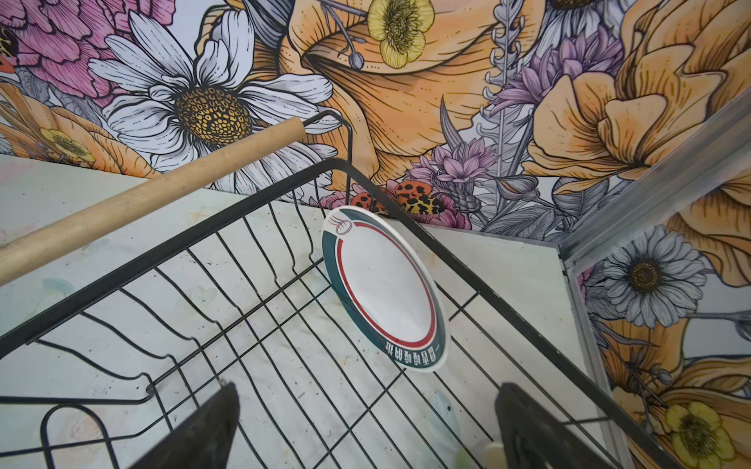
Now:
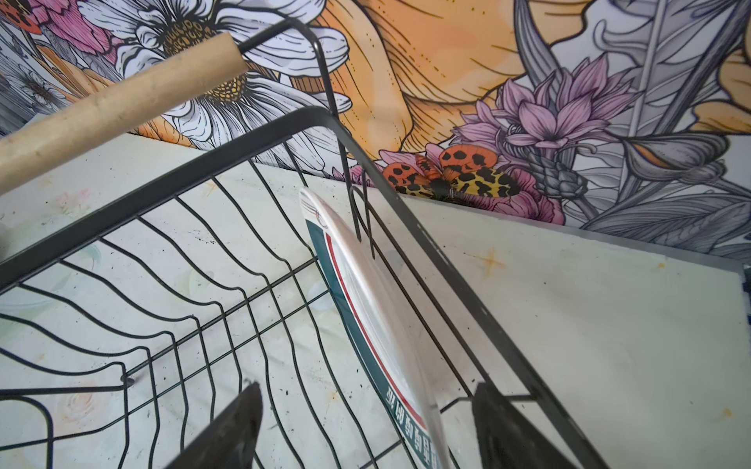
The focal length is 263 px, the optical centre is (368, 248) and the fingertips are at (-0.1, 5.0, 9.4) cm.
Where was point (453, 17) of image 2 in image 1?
[409, 112]
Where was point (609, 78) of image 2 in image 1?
[485, 148]
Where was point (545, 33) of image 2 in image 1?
[455, 125]
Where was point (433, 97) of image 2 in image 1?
[394, 152]
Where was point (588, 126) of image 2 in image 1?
[478, 170]
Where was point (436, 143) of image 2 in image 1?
[394, 179]
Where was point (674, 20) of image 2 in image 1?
[507, 126]
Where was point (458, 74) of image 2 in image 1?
[410, 140]
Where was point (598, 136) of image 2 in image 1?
[483, 176]
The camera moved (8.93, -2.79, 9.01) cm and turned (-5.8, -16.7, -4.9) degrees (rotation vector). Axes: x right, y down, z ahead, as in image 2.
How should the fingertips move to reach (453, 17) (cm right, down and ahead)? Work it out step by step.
Match in image 1: (409, 112)
Lens distortion: small
Without the rotation = (409, 112) rotated by (5.8, 16.7, 4.9) degrees = (515, 67)
Disparity in x = 515 − 453 = 62 px
Pixels from centre = 515 − 368 = 147 px
Depth = (focal length × move right − pixels from centre × move ahead) ÷ disparity = (263 × 8.93 − 147 × 9.01) ÷ 62 = (2348.59 − 1324.47) ÷ 62 = 1024.12 ÷ 62 = 16.5 cm
Right of the camera ≈ 5.4 cm
Down from the camera ≈ -13.6 cm
From the fingertips = (right, down, depth) − fingertips = (5.4, -13.6, 16.5) − (-0.1, 5.0, 9.4) = (5.5, -18.6, 7.1) cm
If I closed now, would that point be between the fingertips? no
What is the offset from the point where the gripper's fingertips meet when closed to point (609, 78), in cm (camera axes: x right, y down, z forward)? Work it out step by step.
Match in image 1: (485, 148)
Lens distortion: small, but non-square pixels can throw off triangulation
Estimated depth ≈ 16.9 cm
Right of the camera ≈ 15.5 cm
Down from the camera ≈ -10.2 cm
From the fingertips = (right, down, depth) − fingertips = (15.5, -10.2, 16.9) − (-0.1, 5.0, 9.4) = (15.6, -15.2, 7.5) cm
If I closed now, would that point be between the fingertips? no
